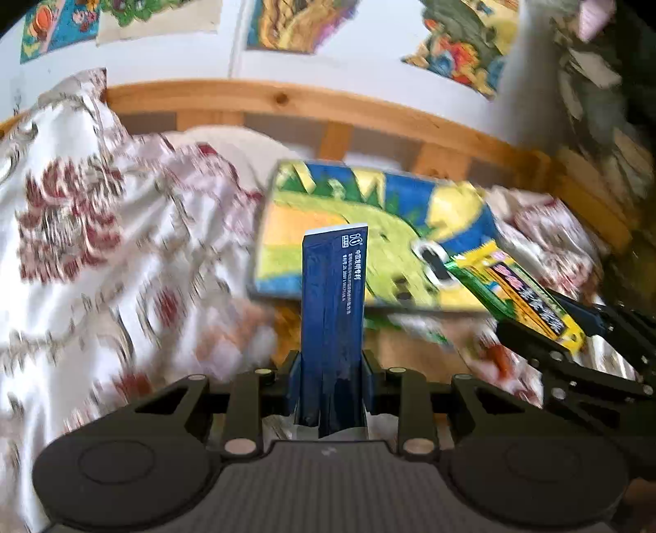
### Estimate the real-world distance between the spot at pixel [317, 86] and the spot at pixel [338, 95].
around 3.9 cm

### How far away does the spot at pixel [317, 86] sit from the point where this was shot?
around 43.2 cm

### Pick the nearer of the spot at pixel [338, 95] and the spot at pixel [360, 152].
the spot at pixel [338, 95]

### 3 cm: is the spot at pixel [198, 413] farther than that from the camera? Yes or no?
yes

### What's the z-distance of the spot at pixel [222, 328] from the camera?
around 26.4 cm

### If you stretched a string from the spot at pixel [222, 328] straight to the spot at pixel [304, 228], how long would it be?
around 19.9 cm

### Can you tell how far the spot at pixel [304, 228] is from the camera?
around 41.2 cm

